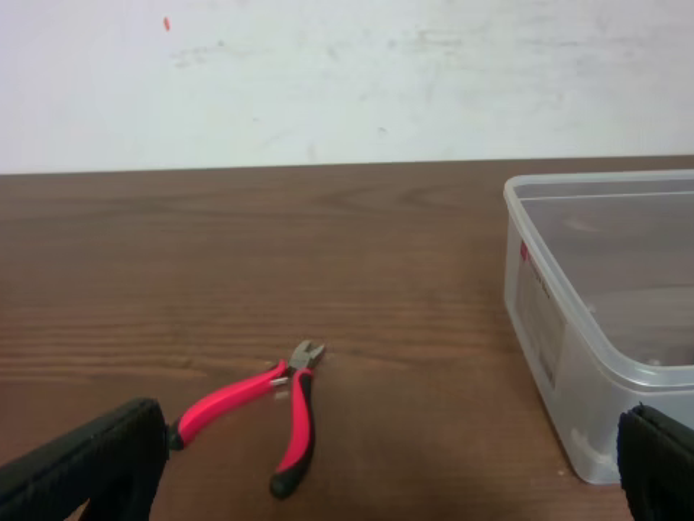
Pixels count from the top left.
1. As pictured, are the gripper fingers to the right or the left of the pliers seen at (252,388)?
Right.
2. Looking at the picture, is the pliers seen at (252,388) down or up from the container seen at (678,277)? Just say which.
Down.
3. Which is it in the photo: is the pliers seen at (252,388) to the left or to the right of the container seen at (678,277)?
Left.
